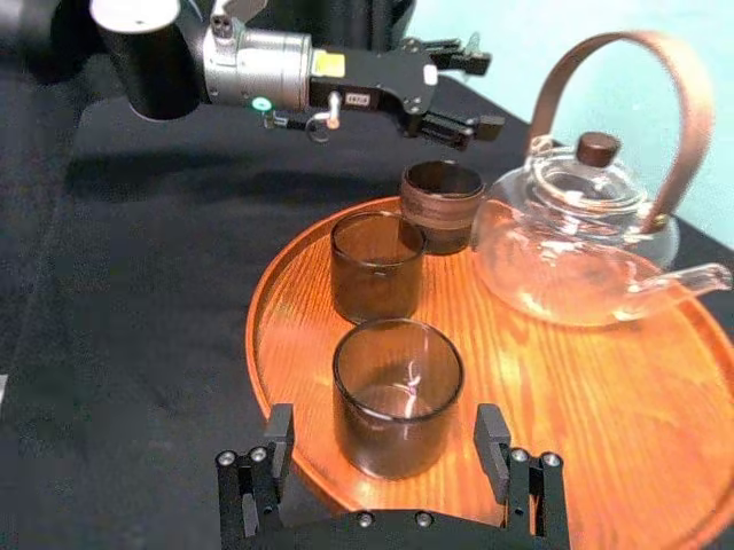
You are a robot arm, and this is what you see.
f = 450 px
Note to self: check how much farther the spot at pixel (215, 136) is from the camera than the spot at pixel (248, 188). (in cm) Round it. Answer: about 10 cm
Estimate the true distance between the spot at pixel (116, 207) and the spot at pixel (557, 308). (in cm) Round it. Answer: about 42 cm
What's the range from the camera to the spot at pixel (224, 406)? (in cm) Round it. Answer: about 28 cm
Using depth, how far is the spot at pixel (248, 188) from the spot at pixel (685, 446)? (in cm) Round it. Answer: about 43 cm
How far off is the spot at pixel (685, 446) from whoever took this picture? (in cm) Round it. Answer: about 26 cm
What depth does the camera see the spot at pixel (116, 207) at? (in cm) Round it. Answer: about 45 cm
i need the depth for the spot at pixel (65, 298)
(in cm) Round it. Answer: about 35 cm
